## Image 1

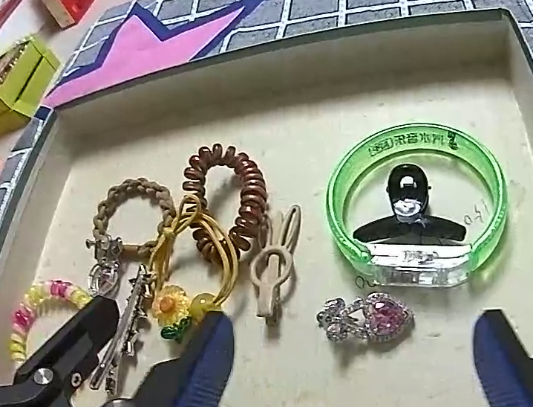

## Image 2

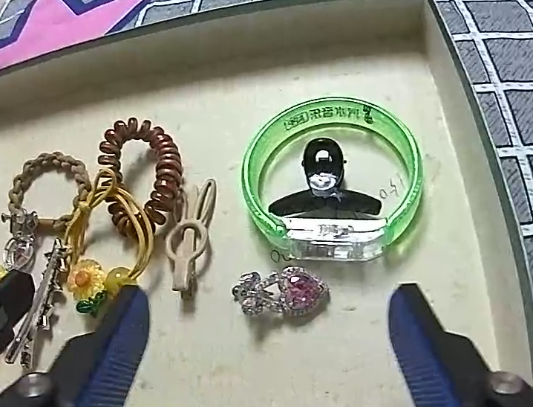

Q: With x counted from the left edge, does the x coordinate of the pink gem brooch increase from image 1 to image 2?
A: no
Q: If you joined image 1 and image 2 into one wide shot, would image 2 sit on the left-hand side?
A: no
